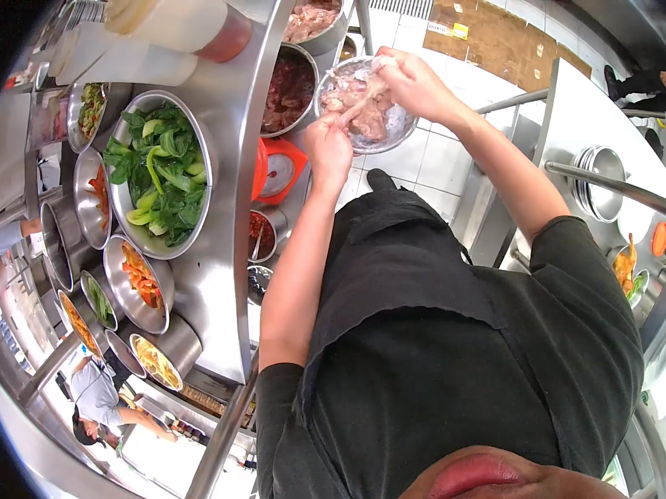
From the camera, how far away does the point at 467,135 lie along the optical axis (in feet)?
0.881

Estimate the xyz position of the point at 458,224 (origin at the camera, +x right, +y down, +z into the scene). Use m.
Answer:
(0.634, -0.131, 1.194)

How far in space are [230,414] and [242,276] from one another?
0.258 meters

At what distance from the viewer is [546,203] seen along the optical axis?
0.246 meters

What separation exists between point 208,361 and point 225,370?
0.041 meters

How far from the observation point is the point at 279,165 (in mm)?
537

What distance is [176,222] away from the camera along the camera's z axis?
24.3cm

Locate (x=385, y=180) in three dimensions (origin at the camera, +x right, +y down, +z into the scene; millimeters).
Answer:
(282, -383, 1355)

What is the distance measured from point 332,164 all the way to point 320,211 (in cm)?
6.6

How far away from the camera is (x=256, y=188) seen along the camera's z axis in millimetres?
443

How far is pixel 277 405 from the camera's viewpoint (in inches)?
9.90

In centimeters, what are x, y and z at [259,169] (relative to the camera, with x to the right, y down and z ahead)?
(-13.2, -14.2, 42.9)

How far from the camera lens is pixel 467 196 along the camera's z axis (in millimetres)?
1112

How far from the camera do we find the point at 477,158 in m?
0.292

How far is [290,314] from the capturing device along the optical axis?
13.14 inches

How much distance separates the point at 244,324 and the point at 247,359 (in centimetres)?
8.2

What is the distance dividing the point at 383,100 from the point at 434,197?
3.507ft
